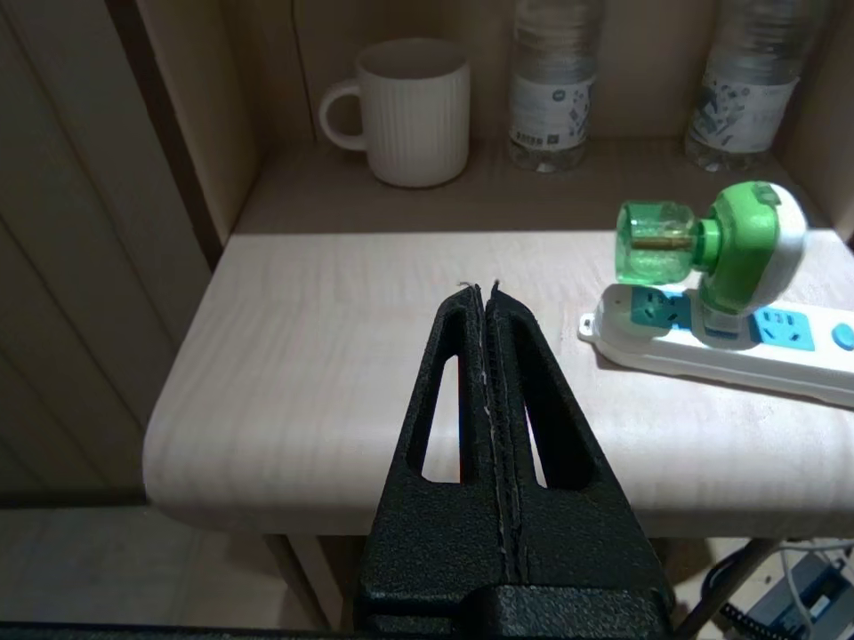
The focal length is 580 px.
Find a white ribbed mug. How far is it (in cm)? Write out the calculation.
Position in the image: (409, 85)
Edge pixels: (392, 184), (395, 40)
Size in the image = sqrt((395 - 392)^2 + (184 - 40)^2) = 144 px
Actual size ≈ 11.8 cm
Depth = focal length * actual size / size in the image = 580 * 11.8 / 144 = 47.5 cm
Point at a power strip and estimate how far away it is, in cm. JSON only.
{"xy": [828, 354], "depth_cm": 30.8}
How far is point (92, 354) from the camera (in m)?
0.790
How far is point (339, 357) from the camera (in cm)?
36.1
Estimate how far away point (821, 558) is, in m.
0.906
